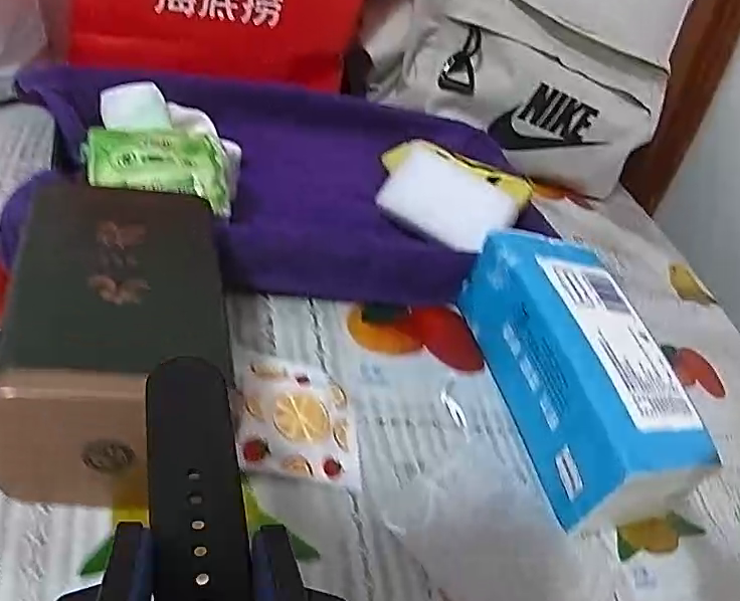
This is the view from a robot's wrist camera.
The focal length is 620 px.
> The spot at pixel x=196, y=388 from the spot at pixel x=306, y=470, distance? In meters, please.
Around 0.111 meters, point to point.
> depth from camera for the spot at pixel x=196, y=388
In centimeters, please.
Depth: 14.7 centimeters.
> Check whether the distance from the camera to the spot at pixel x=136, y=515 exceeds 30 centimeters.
no
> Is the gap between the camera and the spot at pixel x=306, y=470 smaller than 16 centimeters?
no
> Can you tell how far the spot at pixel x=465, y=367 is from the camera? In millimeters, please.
I'd say 337 millimeters.
